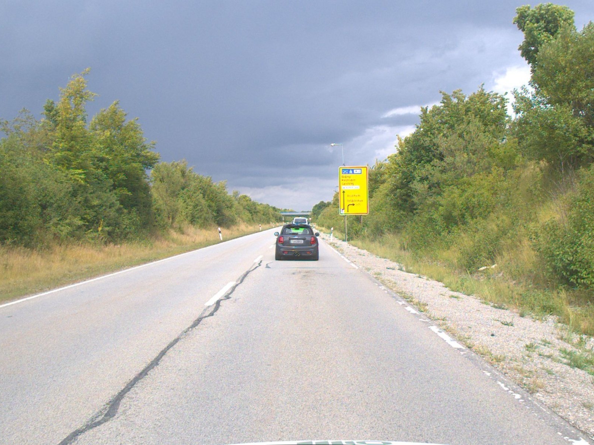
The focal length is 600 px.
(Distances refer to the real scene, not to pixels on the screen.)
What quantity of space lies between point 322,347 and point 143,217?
31.6m

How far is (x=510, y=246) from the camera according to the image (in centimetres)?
1906

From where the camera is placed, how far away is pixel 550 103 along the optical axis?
20.6m

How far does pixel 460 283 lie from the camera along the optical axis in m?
15.9

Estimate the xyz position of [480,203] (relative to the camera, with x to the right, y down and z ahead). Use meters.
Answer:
(7.46, -0.73, 24.10)

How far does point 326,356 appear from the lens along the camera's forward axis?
681 cm

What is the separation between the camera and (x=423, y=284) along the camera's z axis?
15.7 metres

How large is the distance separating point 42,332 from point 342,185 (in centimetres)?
4192

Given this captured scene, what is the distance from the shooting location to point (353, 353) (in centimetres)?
692

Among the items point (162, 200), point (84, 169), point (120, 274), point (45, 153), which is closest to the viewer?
point (120, 274)

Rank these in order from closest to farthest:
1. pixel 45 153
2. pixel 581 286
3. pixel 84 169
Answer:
pixel 581 286 → pixel 84 169 → pixel 45 153

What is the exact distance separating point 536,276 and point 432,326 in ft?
24.8

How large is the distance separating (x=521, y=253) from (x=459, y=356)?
38.0 feet

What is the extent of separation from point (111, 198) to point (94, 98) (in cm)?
498

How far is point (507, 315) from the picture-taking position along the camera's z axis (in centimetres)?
1100

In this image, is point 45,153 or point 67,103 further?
point 45,153

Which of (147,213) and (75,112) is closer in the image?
(75,112)

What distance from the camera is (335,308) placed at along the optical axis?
10.6 m

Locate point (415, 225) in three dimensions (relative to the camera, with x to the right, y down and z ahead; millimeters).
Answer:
(5829, 139, 29262)

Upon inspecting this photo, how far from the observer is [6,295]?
1218cm

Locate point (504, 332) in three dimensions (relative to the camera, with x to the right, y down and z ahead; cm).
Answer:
(309, 156, 884)

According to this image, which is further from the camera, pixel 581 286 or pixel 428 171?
pixel 428 171

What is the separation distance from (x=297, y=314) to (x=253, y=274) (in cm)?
759
